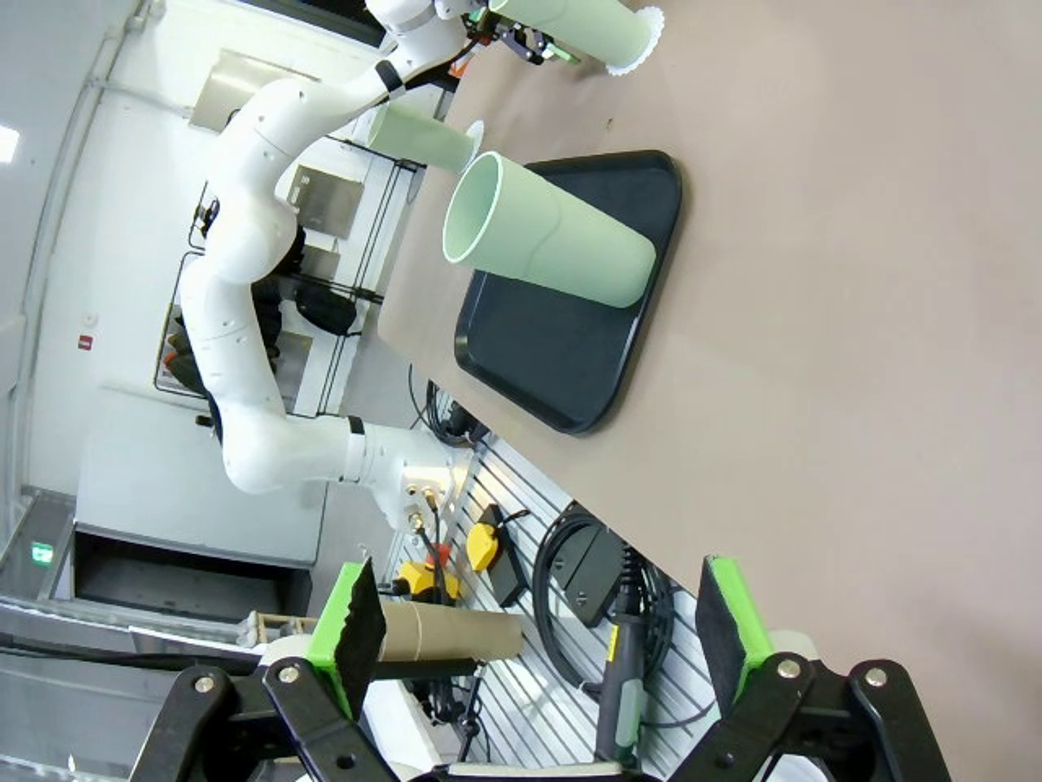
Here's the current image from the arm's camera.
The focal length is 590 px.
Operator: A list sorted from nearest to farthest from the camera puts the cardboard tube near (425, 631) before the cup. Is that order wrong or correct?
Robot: Wrong
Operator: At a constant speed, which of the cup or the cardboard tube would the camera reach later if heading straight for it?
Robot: The cardboard tube
